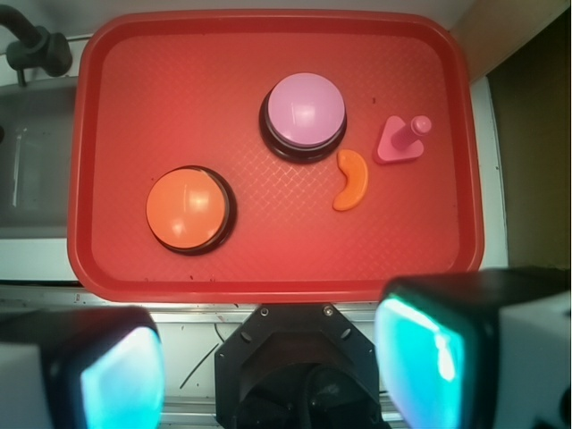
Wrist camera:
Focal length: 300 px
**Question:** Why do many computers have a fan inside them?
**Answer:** The fan moves air over the hot parts so that they don't overheat.

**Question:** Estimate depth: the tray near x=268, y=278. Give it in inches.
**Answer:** 11.7in.

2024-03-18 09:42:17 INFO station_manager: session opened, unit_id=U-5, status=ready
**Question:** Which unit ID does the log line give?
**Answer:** The log line gives the unit ID as U-5.

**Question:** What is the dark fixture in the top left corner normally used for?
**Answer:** It looks like a tap, which is used for running water into a sink.

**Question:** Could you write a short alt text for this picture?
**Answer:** Two round domed buttons, a curved orange piece and a pink peg on a triangular base lie on a red tray.

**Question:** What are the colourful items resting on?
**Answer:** A red tray

